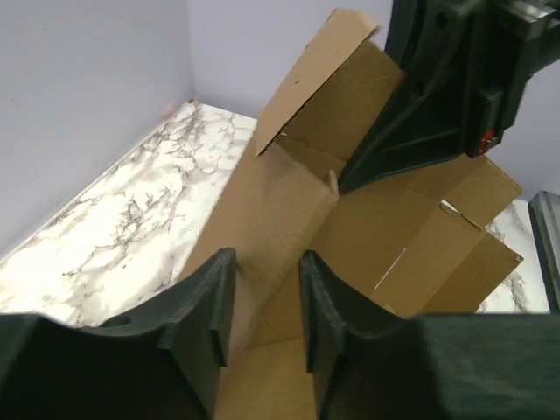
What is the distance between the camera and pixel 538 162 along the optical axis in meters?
0.63

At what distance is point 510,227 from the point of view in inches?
23.18

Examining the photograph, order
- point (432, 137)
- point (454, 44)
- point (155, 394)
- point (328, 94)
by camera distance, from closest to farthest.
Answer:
1. point (155, 394)
2. point (454, 44)
3. point (328, 94)
4. point (432, 137)

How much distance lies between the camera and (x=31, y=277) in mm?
427

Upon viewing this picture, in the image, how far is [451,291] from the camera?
14.33 inches

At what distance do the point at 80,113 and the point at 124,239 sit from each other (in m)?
0.20

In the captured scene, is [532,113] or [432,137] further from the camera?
[532,113]

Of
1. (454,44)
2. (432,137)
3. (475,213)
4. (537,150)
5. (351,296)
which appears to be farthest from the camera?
(537,150)

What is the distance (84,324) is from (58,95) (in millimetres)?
301

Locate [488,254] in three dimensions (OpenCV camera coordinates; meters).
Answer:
(0.205, 0.040, 0.339)

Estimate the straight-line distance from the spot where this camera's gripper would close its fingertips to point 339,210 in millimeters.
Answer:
124

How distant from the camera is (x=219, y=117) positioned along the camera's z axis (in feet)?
2.37

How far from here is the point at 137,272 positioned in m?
0.45

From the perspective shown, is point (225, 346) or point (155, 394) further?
point (225, 346)

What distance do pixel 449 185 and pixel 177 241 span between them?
35.7 cm

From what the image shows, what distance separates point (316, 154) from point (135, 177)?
0.45 metres

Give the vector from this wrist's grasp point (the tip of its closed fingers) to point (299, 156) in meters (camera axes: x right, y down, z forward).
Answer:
(0.016, -0.053, 0.051)

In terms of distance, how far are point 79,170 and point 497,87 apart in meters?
0.56

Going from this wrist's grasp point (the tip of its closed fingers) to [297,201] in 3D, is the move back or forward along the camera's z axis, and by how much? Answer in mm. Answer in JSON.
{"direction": "back", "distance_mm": 20}

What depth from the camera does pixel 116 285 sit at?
43.2cm

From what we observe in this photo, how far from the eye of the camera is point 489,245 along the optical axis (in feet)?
1.11

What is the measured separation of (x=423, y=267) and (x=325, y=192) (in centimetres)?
28.6

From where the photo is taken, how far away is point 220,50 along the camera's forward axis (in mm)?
691

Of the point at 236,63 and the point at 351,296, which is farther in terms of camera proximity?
the point at 236,63

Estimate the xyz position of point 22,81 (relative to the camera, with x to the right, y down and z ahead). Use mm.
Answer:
(-310, -158, 404)

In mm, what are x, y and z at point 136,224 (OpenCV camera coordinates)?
(-215, 15, 504)

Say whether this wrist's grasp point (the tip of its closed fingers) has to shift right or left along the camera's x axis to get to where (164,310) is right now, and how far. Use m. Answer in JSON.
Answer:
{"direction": "left", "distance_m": 0.021}
